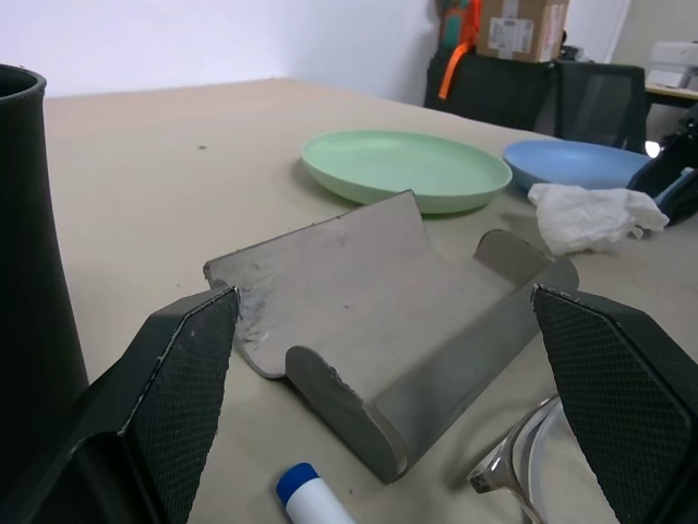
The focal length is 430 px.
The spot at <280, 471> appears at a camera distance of 144 mm.
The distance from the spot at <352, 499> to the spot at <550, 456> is 75 mm.
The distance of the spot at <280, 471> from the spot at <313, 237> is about 113 mm.
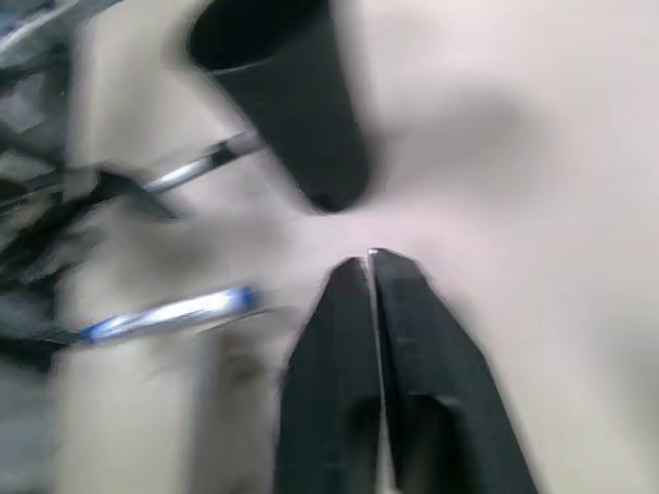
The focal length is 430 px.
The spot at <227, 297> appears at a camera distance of 241 mm.
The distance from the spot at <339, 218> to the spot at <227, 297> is 79 mm.
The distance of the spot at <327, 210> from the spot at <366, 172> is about 32 mm.
